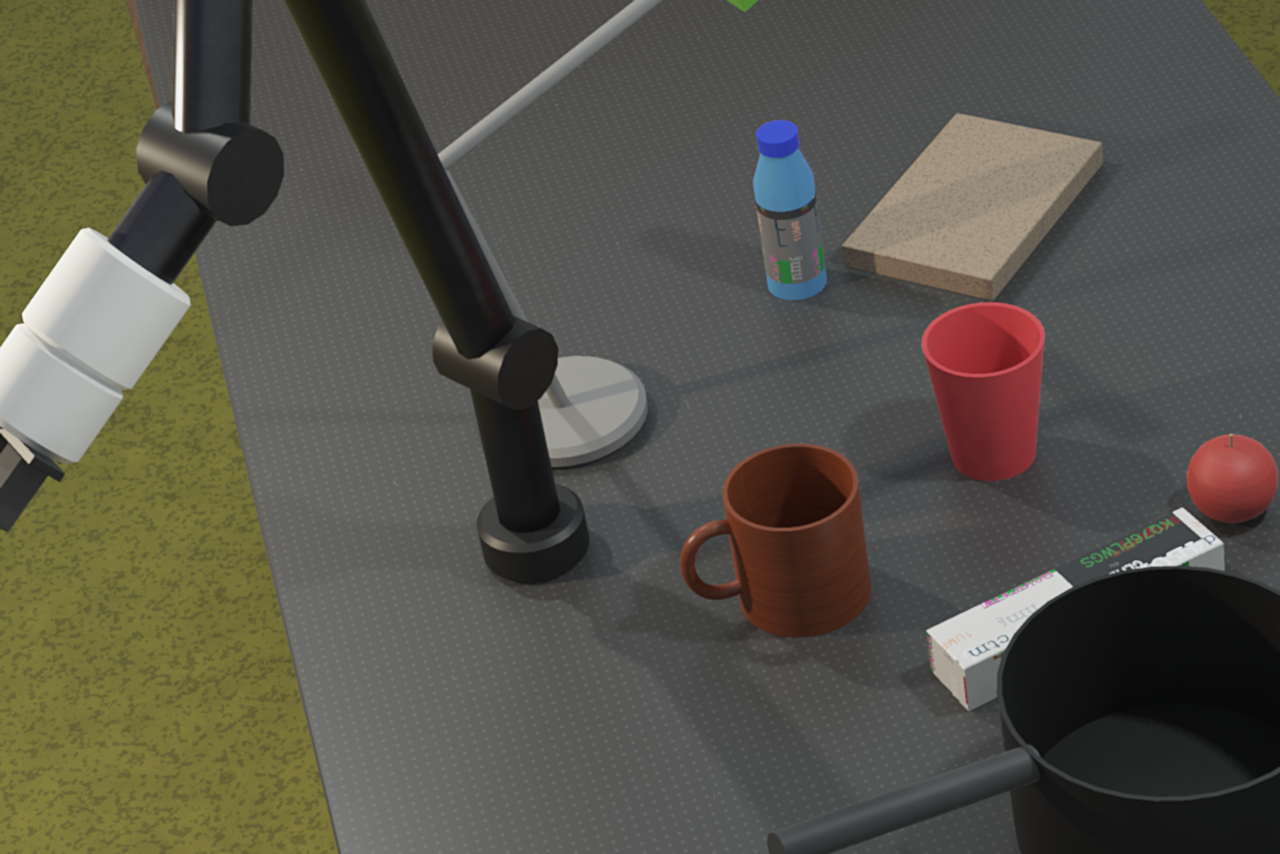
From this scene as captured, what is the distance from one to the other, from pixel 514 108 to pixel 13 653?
1.41 meters

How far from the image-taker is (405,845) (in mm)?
1994

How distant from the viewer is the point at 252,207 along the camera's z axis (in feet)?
5.85

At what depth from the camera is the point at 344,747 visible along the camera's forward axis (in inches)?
81.59

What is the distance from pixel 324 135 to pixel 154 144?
35.23 inches

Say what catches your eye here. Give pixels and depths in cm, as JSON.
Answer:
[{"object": "box", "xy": [973, 206], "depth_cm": 241.7}, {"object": "cup", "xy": [987, 386], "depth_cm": 212.6}]

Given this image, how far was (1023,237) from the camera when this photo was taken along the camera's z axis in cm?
237.6

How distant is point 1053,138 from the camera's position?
8.116 ft

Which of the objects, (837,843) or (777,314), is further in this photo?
(777,314)

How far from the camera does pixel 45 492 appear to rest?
11.675ft

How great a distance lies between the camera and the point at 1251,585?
1.91 metres

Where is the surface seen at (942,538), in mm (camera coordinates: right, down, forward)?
(206, 76, 2151)

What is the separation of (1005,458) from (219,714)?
1.28 meters

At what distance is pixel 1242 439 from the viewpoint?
2.10m

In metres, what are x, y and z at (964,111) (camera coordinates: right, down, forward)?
(0.263, -0.256, 2.559)

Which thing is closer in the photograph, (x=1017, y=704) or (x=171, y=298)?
(x=171, y=298)

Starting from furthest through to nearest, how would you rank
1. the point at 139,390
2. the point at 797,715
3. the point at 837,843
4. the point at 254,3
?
1. the point at 139,390
2. the point at 254,3
3. the point at 797,715
4. the point at 837,843

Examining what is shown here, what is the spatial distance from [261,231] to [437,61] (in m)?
0.27
